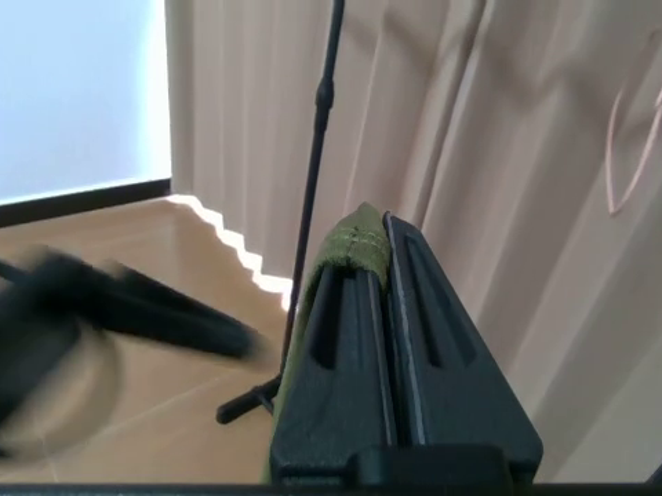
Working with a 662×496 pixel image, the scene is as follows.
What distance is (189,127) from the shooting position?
1.51 meters

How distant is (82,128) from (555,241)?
70.85 inches

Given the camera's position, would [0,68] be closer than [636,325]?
No

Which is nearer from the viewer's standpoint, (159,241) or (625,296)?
(625,296)

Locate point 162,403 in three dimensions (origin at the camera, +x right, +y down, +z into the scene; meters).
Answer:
(-0.430, 0.395, 1.149)

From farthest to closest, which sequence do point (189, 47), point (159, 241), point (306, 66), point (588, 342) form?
point (159, 241), point (189, 47), point (306, 66), point (588, 342)

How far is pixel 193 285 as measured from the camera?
151.4cm

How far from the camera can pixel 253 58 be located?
115.1cm

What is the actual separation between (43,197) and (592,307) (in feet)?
6.49

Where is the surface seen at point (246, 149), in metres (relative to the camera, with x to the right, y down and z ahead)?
(-0.250, -0.290, 1.329)

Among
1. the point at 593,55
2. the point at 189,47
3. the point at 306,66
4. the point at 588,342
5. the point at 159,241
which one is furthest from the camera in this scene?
the point at 159,241

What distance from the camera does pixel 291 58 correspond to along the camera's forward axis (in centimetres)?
106.0

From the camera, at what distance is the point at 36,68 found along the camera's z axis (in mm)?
1612

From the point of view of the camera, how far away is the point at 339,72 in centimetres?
98.5

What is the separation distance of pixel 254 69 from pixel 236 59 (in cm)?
7.7

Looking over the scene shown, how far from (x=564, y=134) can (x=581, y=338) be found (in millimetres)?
363

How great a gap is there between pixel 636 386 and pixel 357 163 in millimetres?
684

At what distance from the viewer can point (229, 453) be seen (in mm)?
1047

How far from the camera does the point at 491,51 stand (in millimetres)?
710

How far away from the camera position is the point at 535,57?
68.0 centimetres

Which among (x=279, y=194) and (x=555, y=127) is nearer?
(x=555, y=127)

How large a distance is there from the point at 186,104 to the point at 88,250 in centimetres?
65.9

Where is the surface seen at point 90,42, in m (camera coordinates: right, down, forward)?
(-0.885, -0.758, 1.659)
